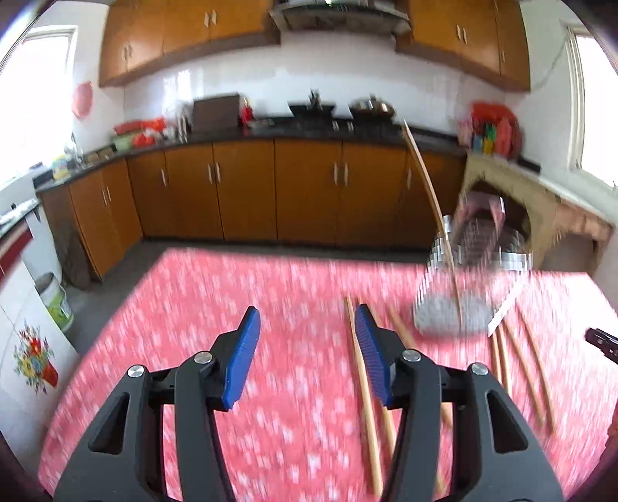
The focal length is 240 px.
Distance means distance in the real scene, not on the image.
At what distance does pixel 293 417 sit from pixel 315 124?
152.4 cm

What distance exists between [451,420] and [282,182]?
1.342 metres

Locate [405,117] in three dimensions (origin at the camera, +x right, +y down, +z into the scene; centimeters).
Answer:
(76.0, -104.3, 154.1)

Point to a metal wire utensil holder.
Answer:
[464,270]

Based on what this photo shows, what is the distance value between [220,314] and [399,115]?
6.144ft

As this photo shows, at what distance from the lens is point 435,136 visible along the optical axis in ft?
5.152

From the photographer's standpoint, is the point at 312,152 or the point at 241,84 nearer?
the point at 312,152

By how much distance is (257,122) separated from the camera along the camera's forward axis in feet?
5.037

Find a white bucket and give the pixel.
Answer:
[54,297]

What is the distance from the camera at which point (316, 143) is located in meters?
1.207

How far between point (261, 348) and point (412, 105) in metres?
1.949

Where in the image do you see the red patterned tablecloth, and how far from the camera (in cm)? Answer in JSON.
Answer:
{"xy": [232, 309], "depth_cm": 30.8}

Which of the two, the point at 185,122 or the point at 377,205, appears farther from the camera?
the point at 185,122

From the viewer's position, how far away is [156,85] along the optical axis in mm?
1434

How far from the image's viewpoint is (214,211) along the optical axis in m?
1.464

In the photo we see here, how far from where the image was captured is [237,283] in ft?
1.160

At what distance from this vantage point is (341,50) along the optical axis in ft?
4.248

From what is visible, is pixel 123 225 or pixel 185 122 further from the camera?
pixel 185 122

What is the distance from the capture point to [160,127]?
154.3 centimetres

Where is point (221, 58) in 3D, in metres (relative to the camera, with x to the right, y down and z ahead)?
(-0.694, -1.542, 1.353)

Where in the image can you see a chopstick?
(425, 174)
